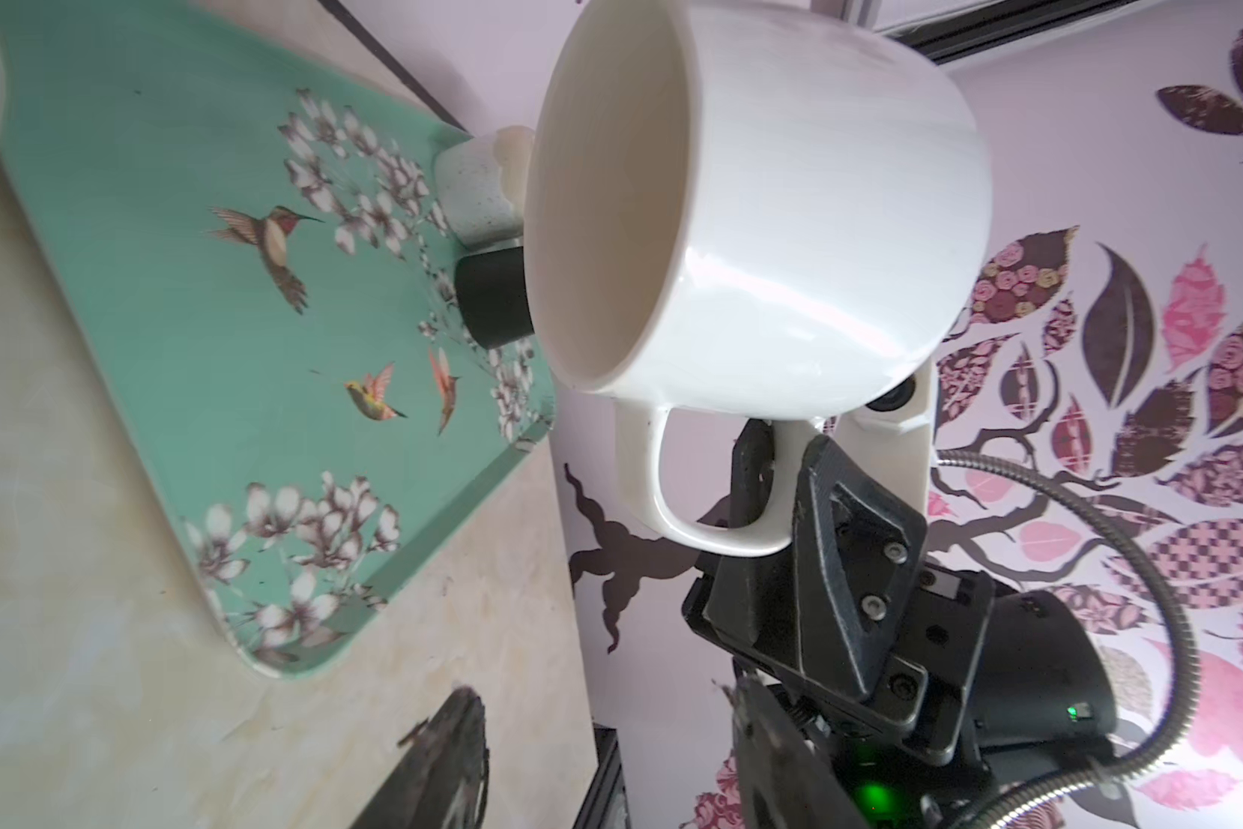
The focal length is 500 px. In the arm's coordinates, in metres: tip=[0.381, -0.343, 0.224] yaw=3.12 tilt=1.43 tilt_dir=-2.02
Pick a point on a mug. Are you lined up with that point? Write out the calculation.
Mug: pixel (757, 195)
Spot straight below the gripper: (598, 718)
Error right in the image ≈ -0.045 m, ignoring height (the point only appears right of the landing spot because of the viewpoint)
Error up in the image ≈ 0.069 m
Image right, in the arm's axes = (cos(yaw), sin(yaw)) = (cos(3.12), sin(3.12)) = (-1.000, 0.022)
Image up, in the arm's axes = (-sin(yaw), cos(yaw)) = (-0.022, -1.000)
Move = error right × image right + error up × image up = -0.045 × (-1.000, 0.022) + 0.069 × (-0.022, -1.000) = (0.043, -0.070) m
Target = tip + move = (0.381, -0.343) + (0.043, -0.070) = (0.424, -0.413) m
Length of the move = √(0.043² + (-0.070)²) = 0.082 m
Lined up (within 0.02 m)? 0.082 ≥ 0.02, so no
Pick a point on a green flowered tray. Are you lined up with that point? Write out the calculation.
Green flowered tray: pixel (327, 426)
Spot straight below the gripper: (598, 718)
Error right in the image ≈ 0.073 m, ignoring height (the point only appears left of the landing spot because of the viewpoint)
Error up in the image ≈ 0.170 m
Image right, in the arm's axes = (cos(yaw), sin(yaw)) = (cos(3.12), sin(3.12)) = (-1.000, 0.022)
Image up, in the arm's axes = (-sin(yaw), cos(yaw)) = (-0.022, -1.000)
Move = error right × image right + error up × image up = 0.073 × (-1.000, 0.022) + 0.170 × (-0.022, -1.000) = (-0.077, -0.168) m
Target = tip + move = (0.381, -0.343) + (-0.077, -0.168) = (0.304, -0.511) m
Length of the move = √((-0.077)² + (-0.168)²) = 0.185 m
Lined up (within 0.02 m)? 0.185 ≥ 0.02, so no
